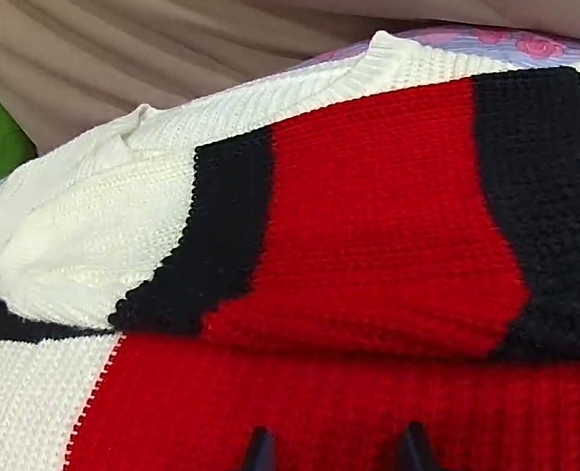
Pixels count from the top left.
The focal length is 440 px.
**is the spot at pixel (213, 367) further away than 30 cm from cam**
No

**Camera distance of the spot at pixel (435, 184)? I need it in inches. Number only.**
6.5

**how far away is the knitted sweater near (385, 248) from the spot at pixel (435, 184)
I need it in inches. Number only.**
1.5

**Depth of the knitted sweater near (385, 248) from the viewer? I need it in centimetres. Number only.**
15.1

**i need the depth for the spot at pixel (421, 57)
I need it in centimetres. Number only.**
24.7

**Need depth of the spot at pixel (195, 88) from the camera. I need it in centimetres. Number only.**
45.4

